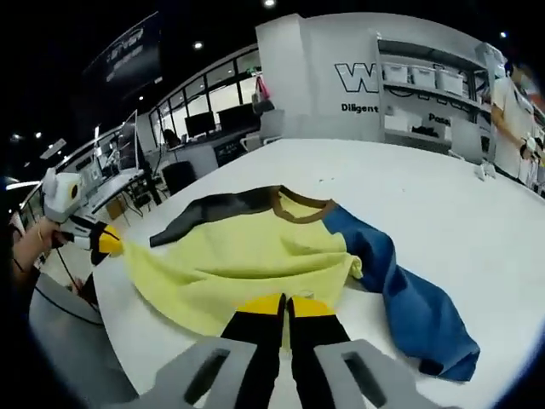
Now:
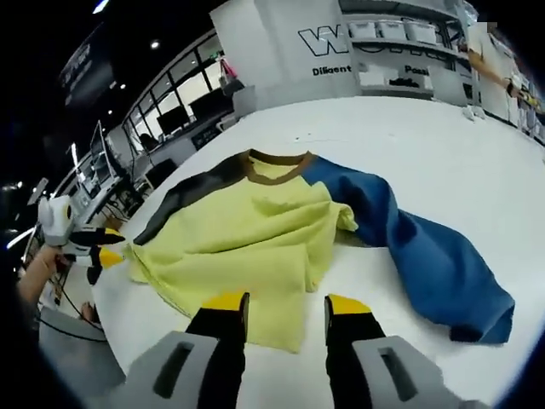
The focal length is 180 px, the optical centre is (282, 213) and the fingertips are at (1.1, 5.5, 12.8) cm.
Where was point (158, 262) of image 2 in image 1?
[173, 273]
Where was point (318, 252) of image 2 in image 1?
[329, 293]
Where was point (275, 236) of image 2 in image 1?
[294, 274]
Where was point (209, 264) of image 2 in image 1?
[224, 288]
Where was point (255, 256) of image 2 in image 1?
[271, 288]
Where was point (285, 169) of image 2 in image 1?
[308, 210]
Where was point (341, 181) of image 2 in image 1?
[356, 235]
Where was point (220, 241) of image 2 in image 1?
[241, 267]
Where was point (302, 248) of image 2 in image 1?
[317, 288]
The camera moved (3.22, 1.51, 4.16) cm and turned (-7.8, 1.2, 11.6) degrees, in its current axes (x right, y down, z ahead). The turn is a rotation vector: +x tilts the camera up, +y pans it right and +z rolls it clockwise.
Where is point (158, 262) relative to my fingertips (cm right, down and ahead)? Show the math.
Same point in image 1: (173, 273)
Lens distortion: too large to triangulate
Depth by eye ≈ 20.1 cm
Right of the camera ≈ -17.4 cm
Down from the camera ≈ 6.9 cm
Offset = (right, down, depth) - fingertips = (-17.4, 6.9, 20.1) - (1.1, 5.5, 12.8) = (-18.5, 1.4, 7.3) cm
Between the fingers? no
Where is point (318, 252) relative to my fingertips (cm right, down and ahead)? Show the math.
Same point in image 1: (329, 293)
Lens distortion: too large to triangulate
Depth by eye ≈ 16.4 cm
Right of the camera = (x - centre x) × depth / focal length = (318 - 282) × 16.4 / 180 = 3.3 cm
Down from the camera = (y - centre y) × depth / focal length = (252 - 213) × 16.4 / 180 = 3.6 cm
Offset = (right, down, depth) - fingertips = (3.3, 3.6, 16.4) - (1.1, 5.5, 12.8) = (2.2, -1.9, 3.6) cm
Between the fingers? no
